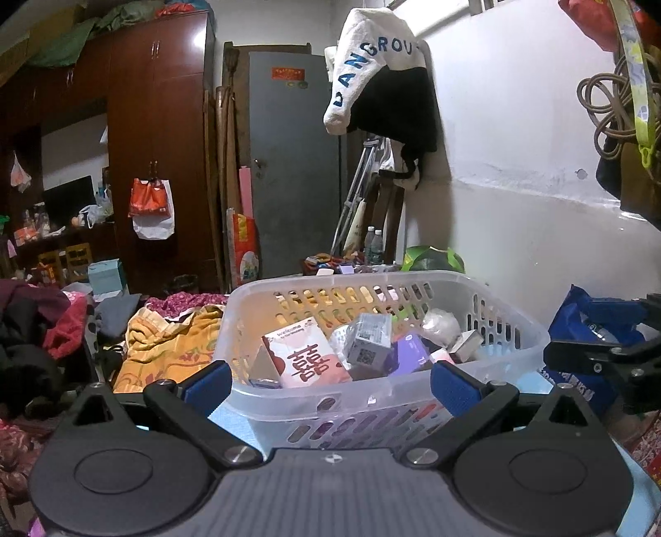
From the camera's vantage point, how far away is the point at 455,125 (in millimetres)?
1010

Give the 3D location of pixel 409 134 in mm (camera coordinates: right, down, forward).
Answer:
(317, -640, 1095)

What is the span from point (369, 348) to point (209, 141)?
2.319 m

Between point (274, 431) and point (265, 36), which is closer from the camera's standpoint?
point (274, 431)

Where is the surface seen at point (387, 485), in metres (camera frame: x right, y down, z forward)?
(0.011, 0.038, 0.052)

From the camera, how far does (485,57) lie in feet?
2.400

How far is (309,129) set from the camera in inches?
91.97

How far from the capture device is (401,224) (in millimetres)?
1595

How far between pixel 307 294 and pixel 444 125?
43.97 inches

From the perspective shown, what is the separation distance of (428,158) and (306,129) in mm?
1485

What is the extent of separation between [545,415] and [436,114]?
4.469 feet

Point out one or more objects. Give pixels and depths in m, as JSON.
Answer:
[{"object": "red character", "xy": [306, 359], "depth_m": 0.245}, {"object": "QR code", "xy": [365, 357], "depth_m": 0.258}, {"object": "purple box", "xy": [409, 351], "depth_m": 0.278}, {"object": "bottle", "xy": [587, 322], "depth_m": 0.542}, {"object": "white garment", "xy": [372, 62], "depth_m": 0.883}, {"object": "white wall", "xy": [537, 207], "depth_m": 0.723}]

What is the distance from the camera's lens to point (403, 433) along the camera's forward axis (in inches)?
9.29

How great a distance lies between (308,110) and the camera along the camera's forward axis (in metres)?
2.259

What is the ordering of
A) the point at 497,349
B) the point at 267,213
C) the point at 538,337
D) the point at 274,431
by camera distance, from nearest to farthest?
the point at 274,431 → the point at 538,337 → the point at 497,349 → the point at 267,213

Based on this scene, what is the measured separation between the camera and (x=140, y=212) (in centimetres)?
186.4

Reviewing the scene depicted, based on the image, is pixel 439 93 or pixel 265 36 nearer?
pixel 439 93

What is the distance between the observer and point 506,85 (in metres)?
0.698
